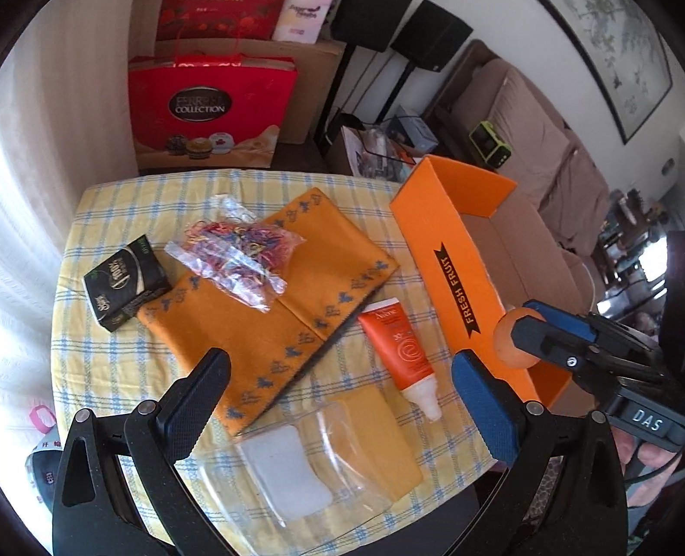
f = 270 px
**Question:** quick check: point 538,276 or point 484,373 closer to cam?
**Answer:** Going with point 484,373.

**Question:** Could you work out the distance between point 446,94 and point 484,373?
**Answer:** roughly 42.5 inches

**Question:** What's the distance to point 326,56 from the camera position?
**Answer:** I'd say 15.7 inches.

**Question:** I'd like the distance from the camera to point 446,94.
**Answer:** Point 446,94 sits about 31.1 inches away.

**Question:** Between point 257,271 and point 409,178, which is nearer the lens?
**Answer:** Point 257,271.

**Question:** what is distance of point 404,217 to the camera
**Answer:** 12.5 inches.

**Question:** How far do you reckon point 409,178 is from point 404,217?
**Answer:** 1.9 inches or so.

